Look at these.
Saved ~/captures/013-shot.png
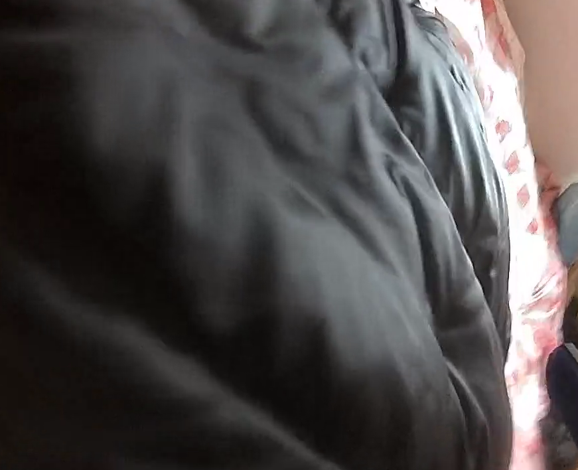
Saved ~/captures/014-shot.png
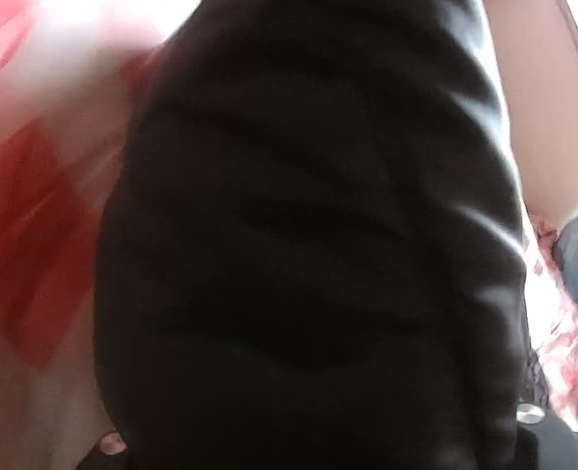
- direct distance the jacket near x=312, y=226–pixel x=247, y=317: 1.6 centimetres.
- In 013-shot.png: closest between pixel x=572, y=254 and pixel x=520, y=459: Pixel x=520, y=459.
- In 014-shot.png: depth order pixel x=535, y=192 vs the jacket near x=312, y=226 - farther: Pixel x=535, y=192.
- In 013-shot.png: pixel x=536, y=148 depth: 113.1 centimetres.
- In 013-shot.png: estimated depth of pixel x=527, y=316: 89.0 centimetres.
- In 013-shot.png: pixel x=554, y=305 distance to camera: 95.8 centimetres.
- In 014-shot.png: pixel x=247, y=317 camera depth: 5.7 centimetres.
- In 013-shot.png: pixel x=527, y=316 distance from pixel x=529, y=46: 75.6 centimetres.
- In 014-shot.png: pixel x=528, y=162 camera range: 114.8 centimetres.
